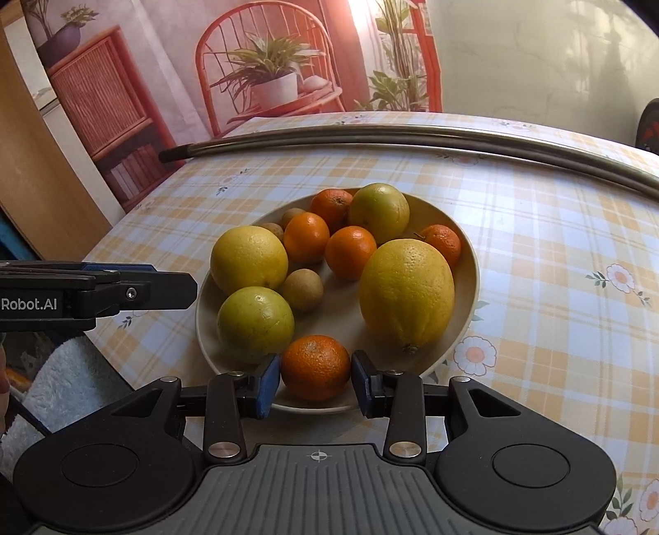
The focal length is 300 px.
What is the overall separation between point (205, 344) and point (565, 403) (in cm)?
22.4

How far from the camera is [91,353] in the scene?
285mm

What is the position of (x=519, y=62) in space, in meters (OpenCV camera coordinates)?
(0.850, -0.936, 0.795)

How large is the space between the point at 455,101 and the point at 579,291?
4.305 ft

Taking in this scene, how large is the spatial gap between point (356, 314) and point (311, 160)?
10.39 inches

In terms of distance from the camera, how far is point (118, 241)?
15.84 inches

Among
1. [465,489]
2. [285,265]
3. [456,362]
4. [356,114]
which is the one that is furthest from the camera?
[356,114]

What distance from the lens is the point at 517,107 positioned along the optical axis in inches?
37.73

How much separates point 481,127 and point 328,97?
608 millimetres

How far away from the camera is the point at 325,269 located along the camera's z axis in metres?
0.23

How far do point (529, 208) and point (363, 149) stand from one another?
226 mm

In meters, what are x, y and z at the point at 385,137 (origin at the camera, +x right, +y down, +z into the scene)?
(0.090, -0.191, 0.352)

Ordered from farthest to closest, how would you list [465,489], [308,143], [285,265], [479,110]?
[479,110]
[308,143]
[285,265]
[465,489]

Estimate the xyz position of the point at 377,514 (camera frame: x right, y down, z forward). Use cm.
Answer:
(1.0, 3.8, 4.0)

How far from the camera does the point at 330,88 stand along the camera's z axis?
0.80 m

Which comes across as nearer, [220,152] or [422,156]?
[422,156]

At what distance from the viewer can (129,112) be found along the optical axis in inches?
21.88

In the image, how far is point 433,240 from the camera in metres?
0.18

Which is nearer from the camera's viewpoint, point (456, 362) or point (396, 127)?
point (456, 362)

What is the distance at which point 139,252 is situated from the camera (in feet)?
1.17

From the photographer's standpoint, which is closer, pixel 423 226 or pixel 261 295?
pixel 261 295

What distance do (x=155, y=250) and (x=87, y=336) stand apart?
13.7 cm

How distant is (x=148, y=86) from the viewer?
1.788 feet
